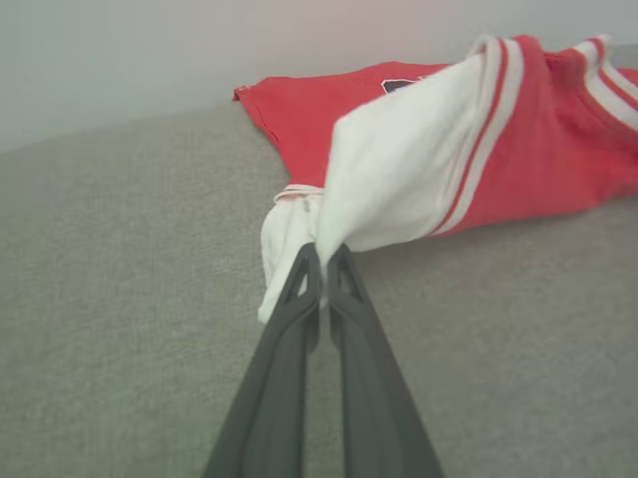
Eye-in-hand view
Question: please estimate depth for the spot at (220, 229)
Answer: The camera sees the spot at (220, 229) at a depth of 20.7 cm.

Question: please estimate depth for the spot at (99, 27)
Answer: From the lens, the spot at (99, 27) is about 37.7 cm away.

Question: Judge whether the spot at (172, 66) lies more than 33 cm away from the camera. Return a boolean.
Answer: true

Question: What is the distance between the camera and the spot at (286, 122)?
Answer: From the lens, the spot at (286, 122) is about 27.1 cm away.

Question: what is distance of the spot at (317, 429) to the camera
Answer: The depth of the spot at (317, 429) is 13.1 cm.

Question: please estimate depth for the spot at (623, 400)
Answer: The camera is separated from the spot at (623, 400) by 13.4 cm.

